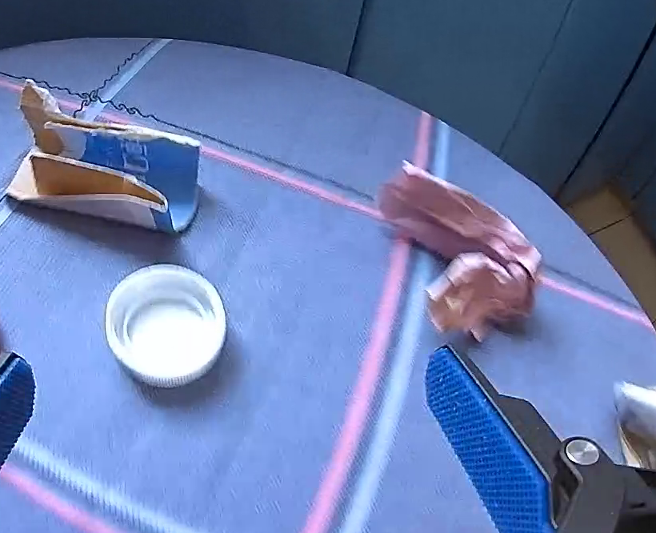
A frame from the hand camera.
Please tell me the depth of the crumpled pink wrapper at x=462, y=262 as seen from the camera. Around 18.7 centimeters.
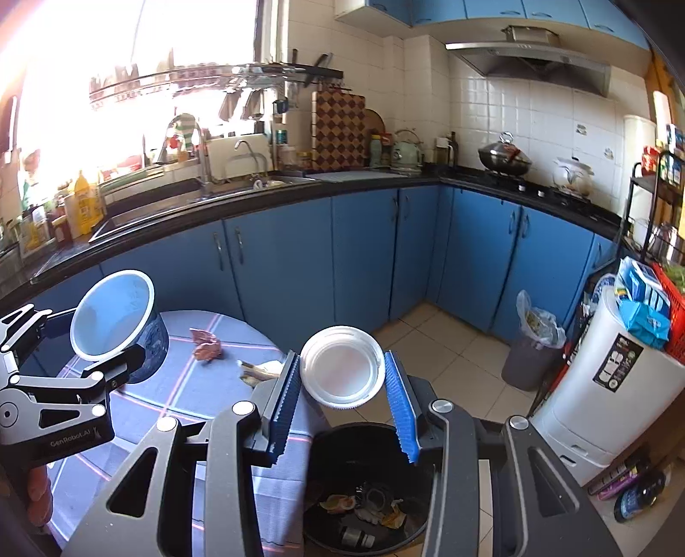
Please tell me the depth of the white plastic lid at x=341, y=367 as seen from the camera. Around 12.2 centimeters.
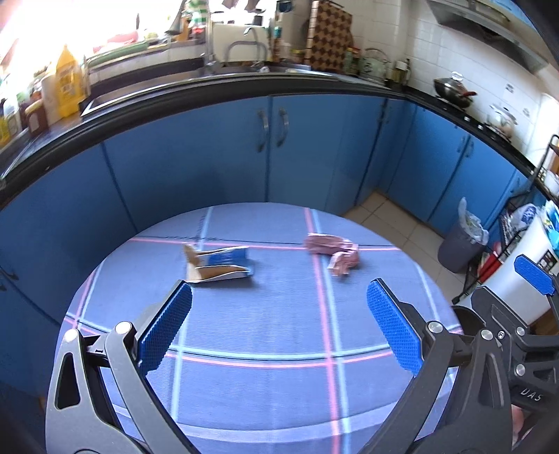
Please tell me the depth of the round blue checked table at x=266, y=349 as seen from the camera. Around 20.1 centimeters.
